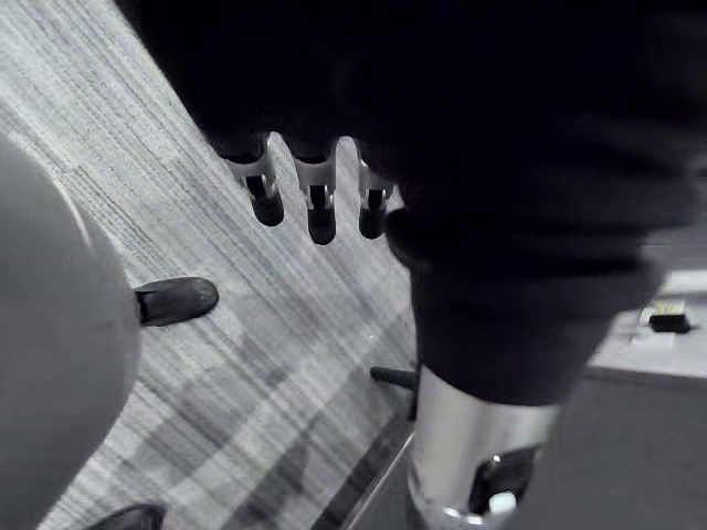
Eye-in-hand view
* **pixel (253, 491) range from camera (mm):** 564
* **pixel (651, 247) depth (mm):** 62
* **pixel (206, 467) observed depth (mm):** 529
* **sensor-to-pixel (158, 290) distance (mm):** 484
